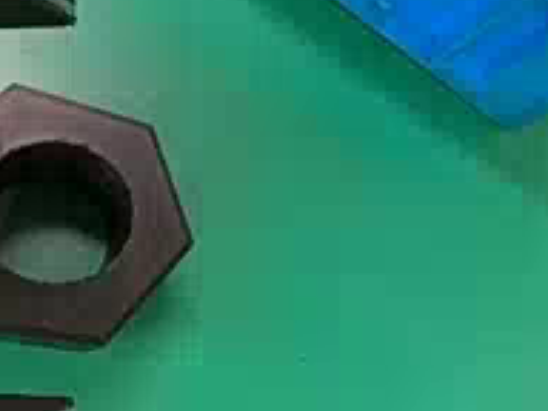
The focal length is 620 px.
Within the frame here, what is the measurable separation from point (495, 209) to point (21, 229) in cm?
27.0

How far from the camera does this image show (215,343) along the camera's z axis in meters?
0.29

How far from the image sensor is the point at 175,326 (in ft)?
0.93

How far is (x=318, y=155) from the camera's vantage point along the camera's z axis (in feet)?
1.10

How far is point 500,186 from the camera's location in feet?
1.27

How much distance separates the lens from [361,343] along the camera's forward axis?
31.9 centimetres

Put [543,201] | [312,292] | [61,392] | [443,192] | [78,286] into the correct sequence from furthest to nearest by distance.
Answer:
1. [543,201]
2. [443,192]
3. [312,292]
4. [61,392]
5. [78,286]

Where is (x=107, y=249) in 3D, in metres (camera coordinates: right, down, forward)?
(-0.069, 0.019, 0.271)

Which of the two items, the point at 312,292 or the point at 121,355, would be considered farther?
the point at 312,292

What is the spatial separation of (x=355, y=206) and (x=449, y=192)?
7.0cm

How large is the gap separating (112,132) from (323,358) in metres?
0.15

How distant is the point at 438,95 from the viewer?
0.38m

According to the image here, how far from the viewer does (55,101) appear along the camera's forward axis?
23.0cm

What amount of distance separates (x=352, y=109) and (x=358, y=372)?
14.6cm

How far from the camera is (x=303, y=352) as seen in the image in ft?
1.00

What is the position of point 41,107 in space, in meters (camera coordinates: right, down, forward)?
(-0.080, -0.034, 0.227)

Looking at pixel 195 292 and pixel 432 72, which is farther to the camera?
pixel 432 72

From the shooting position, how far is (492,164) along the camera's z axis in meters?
0.39

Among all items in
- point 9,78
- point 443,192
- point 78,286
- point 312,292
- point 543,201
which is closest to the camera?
point 78,286

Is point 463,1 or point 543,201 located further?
point 543,201

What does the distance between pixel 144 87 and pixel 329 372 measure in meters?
0.17

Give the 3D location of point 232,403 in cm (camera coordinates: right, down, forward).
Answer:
(-1.8, 9.1, 28.4)

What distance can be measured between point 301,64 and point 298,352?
15.7cm
